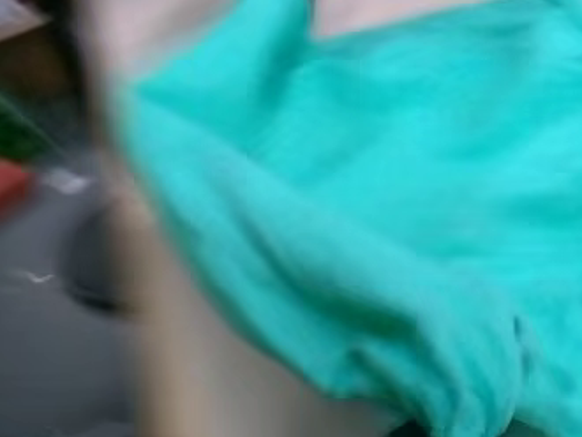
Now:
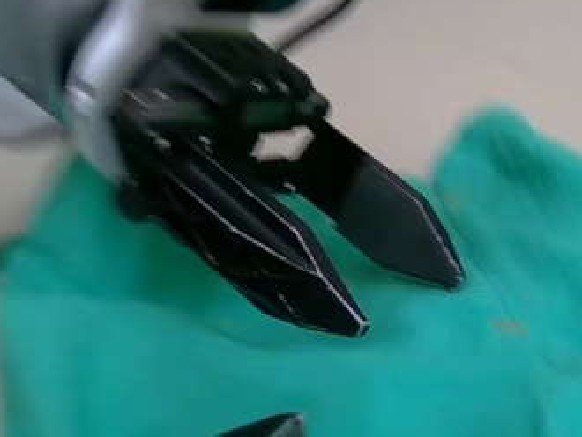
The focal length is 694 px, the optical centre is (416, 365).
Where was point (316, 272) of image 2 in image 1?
moved
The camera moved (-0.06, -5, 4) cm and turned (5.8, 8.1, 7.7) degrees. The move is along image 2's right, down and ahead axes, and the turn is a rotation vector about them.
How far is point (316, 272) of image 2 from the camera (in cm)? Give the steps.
Match in image 1: it moved, so can't triangulate
Depth ~ 17.5 cm
